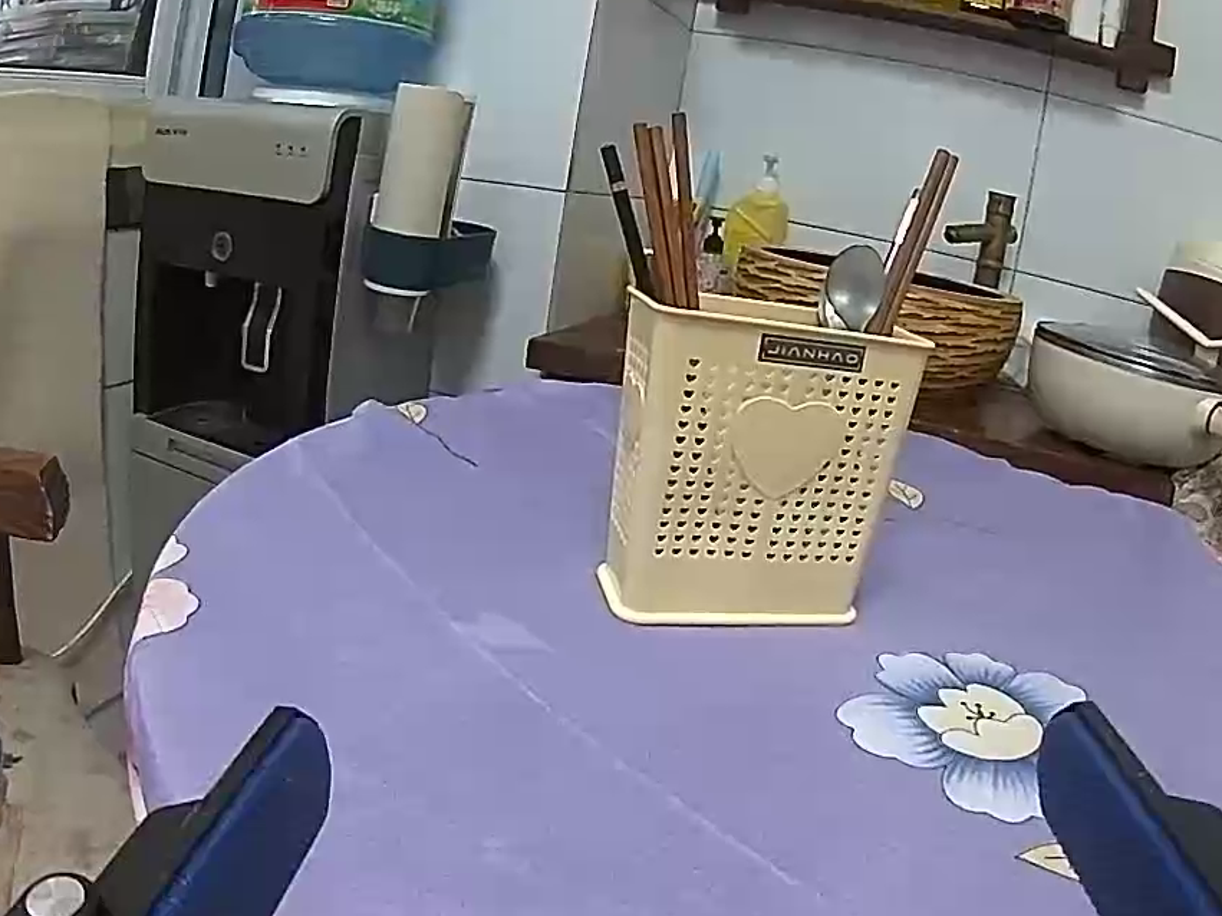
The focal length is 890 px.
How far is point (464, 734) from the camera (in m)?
0.316
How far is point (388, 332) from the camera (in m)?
0.990
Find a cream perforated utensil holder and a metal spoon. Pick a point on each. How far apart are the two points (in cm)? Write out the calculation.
Cream perforated utensil holder: at (753, 464), depth ≈ 41.2 cm
Metal spoon: at (849, 287), depth ≈ 46.6 cm
Difference across the image ≈ 11.1 cm
Depth difference = 46.6 - 41.2 = 5.4 cm
Straight-line distance = sqrt(difference across the image^2 + depth difference^2) = sqrt(11.1^2 + 5.4^2) = 12.3 cm
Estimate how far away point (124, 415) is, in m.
1.006
